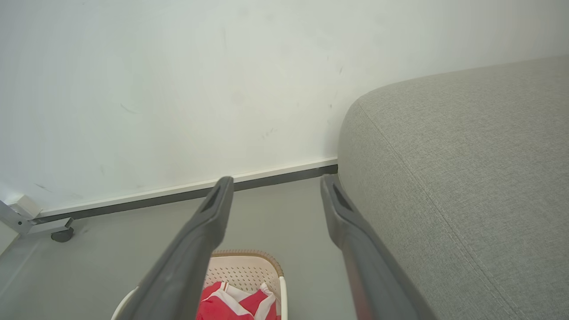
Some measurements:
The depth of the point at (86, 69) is 50.6 cm.
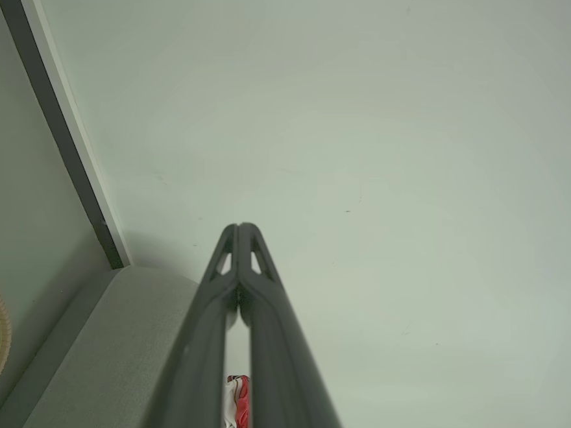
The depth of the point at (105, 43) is 44.8 cm.
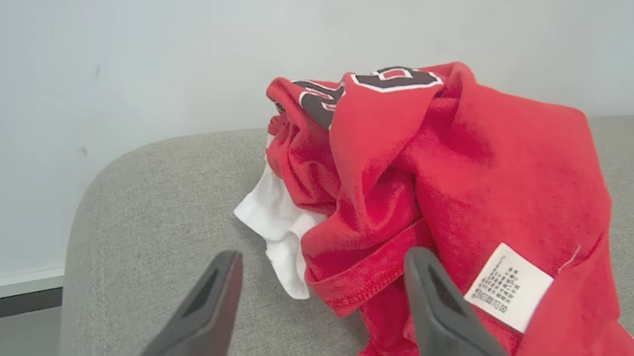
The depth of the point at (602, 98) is 72.3 cm.
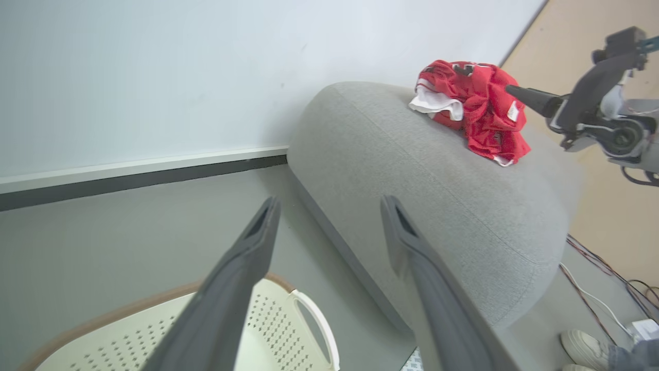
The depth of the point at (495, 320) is 35.9 cm.
